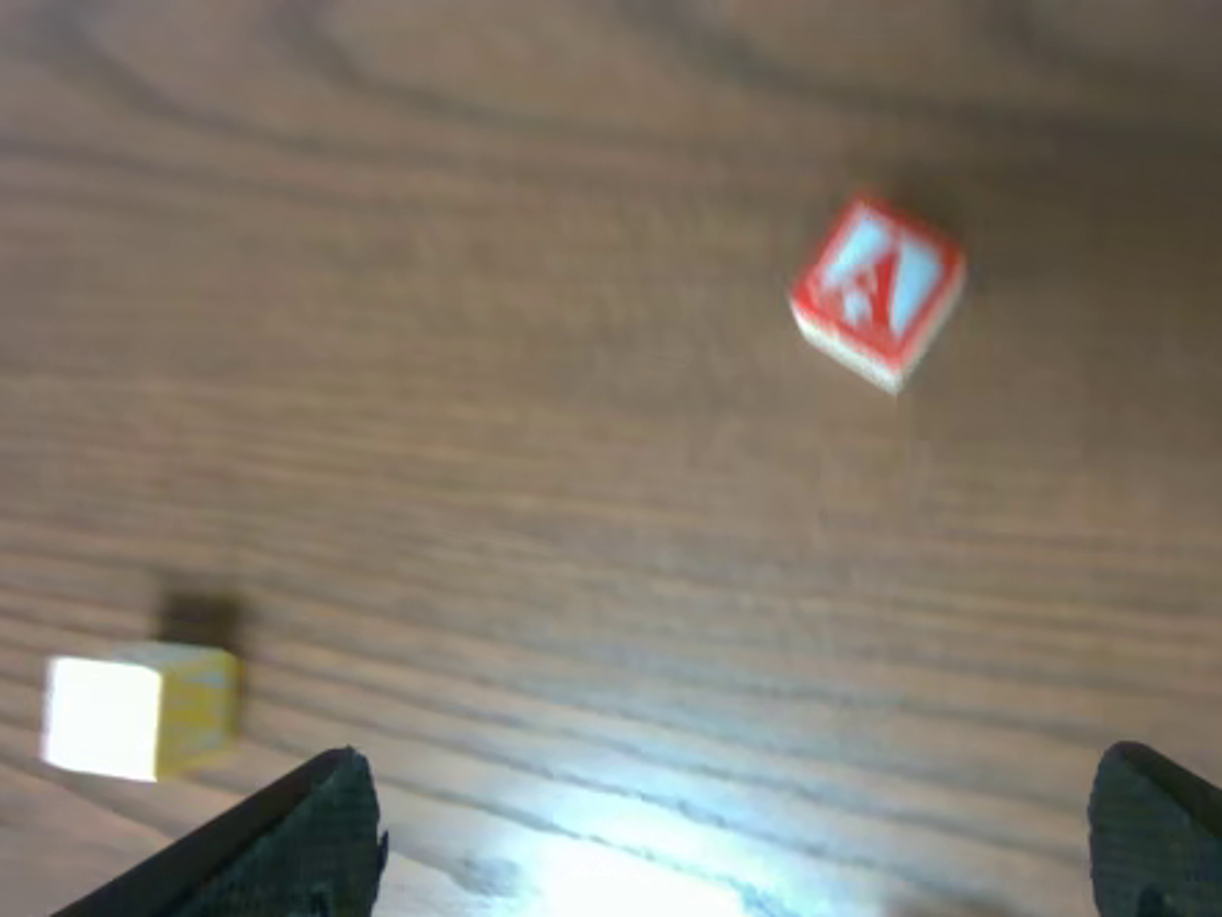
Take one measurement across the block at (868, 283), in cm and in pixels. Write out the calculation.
Physical size ≈ 3.2 cm
Edges: (820, 252), (937, 329)
Apparent size = √((937 − 820)² + (329 − 252)²) = 140 px
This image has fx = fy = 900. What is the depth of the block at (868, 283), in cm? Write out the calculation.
Distance from the camera = focal length × physical size / apparent size = 900 × 3.2 / 140 = 20.6 cm
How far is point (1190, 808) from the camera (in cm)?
7.6
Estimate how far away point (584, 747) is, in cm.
24.1
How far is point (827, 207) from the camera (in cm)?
23.5
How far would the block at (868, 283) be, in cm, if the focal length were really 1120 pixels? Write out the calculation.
Distance from the camera = focal length × physical size / apparent size = 1120 × 3.2 / 140 = 25.6 cm
